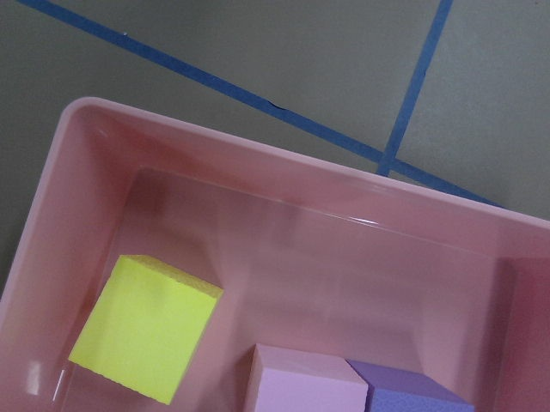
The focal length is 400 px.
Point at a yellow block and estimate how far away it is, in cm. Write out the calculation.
Pixel: (143, 328)
Edges: (97, 302), (195, 348)
Apparent size = sqrt((195 - 97)**2 + (348 - 302)**2) = 108 px
Actual size ~ 6.1 cm
Distance from the camera = focal length * actual size / apparent size = 400 * 6.1 / 108 = 22.6 cm
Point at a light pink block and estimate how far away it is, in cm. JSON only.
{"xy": [290, 381], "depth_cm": 23.0}
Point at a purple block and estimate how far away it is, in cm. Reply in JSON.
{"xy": [396, 390], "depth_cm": 23.9}
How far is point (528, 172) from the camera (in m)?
0.320
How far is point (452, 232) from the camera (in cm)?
26.8
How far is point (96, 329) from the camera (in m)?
0.224
